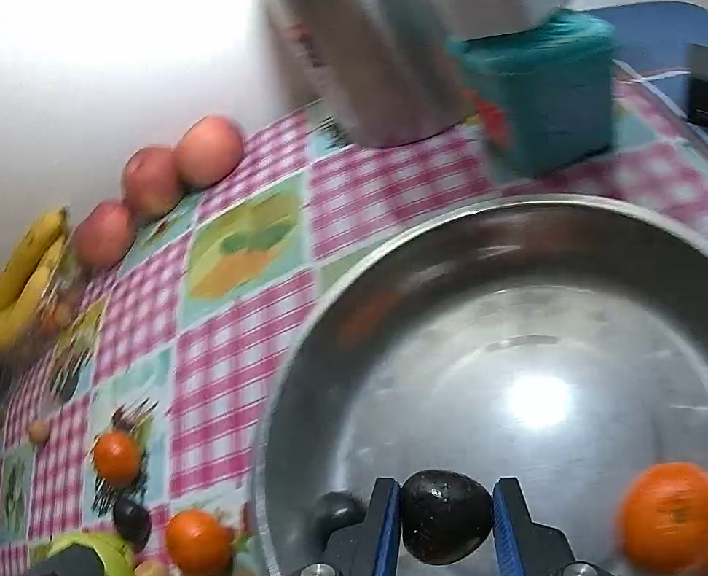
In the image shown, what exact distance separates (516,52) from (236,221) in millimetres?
258

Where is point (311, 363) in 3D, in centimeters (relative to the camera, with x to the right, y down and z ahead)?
(-2.1, 3.6, 21.2)

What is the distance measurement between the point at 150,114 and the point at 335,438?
42.9 centimetres

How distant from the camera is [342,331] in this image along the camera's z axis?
219 millimetres

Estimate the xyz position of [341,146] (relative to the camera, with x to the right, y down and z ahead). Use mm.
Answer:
(-15, -123, 375)

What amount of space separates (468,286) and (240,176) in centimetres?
29.4

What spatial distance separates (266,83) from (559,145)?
33.1cm

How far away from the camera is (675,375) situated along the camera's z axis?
0.150 meters

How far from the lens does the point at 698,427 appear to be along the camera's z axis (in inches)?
5.24

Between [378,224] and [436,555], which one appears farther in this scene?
[378,224]

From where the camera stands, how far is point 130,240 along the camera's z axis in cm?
47.0

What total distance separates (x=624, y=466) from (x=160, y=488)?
0.875ft

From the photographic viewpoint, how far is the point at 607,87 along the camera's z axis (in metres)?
0.207

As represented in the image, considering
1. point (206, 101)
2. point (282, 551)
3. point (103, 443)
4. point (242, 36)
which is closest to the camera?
point (282, 551)

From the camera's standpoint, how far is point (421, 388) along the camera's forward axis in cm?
20.6

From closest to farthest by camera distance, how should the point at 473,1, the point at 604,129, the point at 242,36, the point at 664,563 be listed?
the point at 664,563
the point at 473,1
the point at 604,129
the point at 242,36

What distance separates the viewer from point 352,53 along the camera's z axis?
0.284 meters

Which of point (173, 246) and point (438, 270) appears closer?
point (438, 270)

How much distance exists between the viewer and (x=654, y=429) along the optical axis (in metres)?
0.143

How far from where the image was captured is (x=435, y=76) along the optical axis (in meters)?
0.297

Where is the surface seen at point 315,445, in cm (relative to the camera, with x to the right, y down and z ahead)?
(-2.0, 7.3, 20.1)

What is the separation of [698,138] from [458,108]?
0.175 metres

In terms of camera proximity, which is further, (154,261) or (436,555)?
(154,261)
